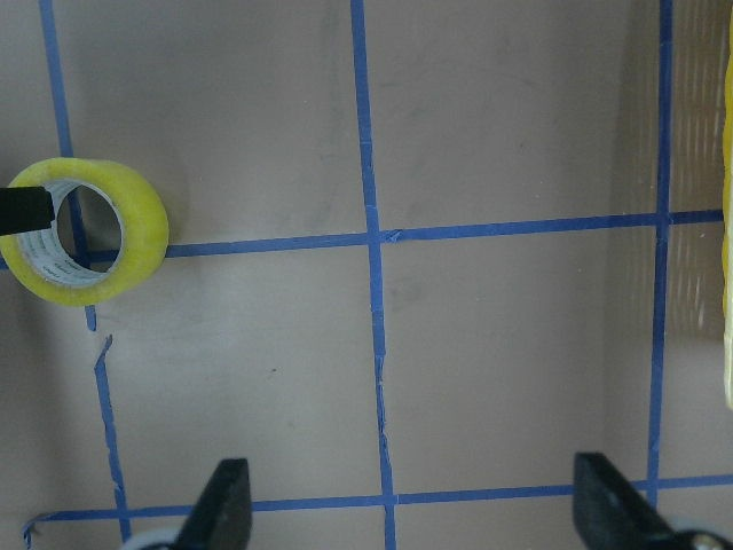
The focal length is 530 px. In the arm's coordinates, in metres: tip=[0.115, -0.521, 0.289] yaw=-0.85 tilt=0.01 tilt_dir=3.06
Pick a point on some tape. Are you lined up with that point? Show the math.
Tape: at (37, 258)
Where the gripper would land: (388, 306)
Error right in the picture ≈ -0.271 m
Error up in the picture ≈ 0.049 m
Picture right, in the arm's axes = (cos(yaw), sin(yaw)) = (cos(-0.85), sin(-0.85)) = (0.660, -0.751)
Picture up, in the arm's axes = (-sin(yaw), cos(yaw)) = (0.751, 0.660)
Move = error right × picture right + error up × picture up = -0.271 × (0.660, -0.751) + 0.049 × (0.751, 0.660) = (-0.142, 0.236) m
Target = tip + move = (0.115, -0.521) + (-0.142, 0.236) = (-0.027, -0.285) m
Length of the move = √((-0.142)² + 0.236²) = 0.275 m
Lined up (within 0.02 m)? 0.275 ≥ 0.02, so no
